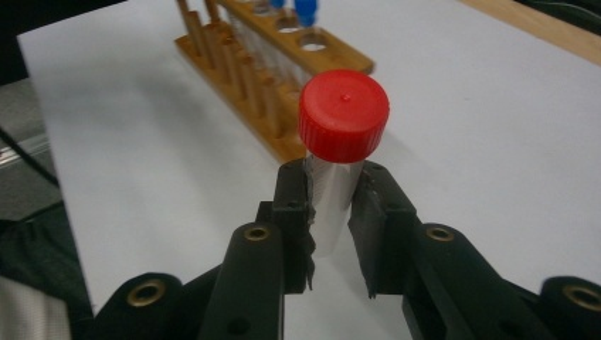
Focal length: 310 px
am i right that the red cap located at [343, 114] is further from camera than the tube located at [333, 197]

No.

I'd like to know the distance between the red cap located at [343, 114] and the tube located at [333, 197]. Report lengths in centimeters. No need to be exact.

Looks like 3 cm.

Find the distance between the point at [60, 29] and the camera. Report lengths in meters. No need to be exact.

0.41 m or so.

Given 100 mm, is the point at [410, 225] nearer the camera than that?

Yes.

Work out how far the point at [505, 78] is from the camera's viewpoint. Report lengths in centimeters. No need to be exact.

Around 31 cm.

